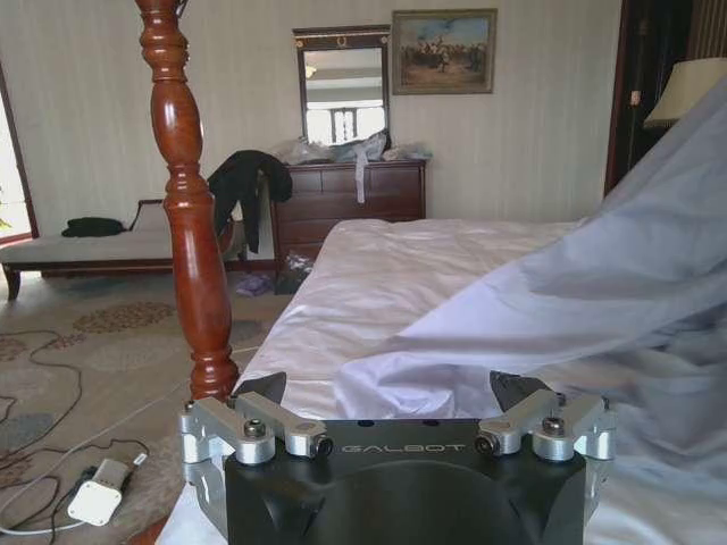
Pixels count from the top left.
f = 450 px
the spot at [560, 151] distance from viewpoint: 372 centimeters
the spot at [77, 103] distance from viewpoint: 365 centimeters
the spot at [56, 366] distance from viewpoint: 213 centimeters
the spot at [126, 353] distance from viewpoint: 225 centimeters
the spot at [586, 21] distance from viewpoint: 347 centimeters
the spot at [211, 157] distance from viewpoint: 375 centimeters
